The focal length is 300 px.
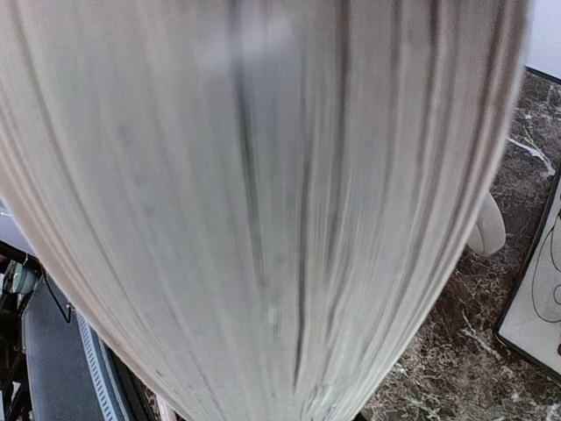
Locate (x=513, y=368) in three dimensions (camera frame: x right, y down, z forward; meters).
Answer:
(0.209, 0.137, 0.177)

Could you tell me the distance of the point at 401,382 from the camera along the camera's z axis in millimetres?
225

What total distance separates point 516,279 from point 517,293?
0.025 metres

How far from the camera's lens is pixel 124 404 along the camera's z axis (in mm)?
78

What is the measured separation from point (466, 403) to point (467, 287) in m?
0.226

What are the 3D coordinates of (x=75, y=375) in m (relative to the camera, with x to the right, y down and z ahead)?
(-0.401, 0.335, 0.457)

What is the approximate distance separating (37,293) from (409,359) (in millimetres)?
1062

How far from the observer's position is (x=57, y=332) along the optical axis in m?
0.566

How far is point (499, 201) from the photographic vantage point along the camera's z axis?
0.248 metres

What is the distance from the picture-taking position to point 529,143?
24.8cm

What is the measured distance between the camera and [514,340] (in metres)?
0.176

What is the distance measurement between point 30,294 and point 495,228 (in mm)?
1172

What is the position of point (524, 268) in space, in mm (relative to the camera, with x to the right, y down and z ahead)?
(223, 51, 198)

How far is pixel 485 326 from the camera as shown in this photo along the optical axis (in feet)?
0.685

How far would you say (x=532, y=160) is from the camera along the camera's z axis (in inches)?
9.47

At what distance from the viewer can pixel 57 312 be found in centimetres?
60.4

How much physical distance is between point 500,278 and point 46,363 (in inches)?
35.83
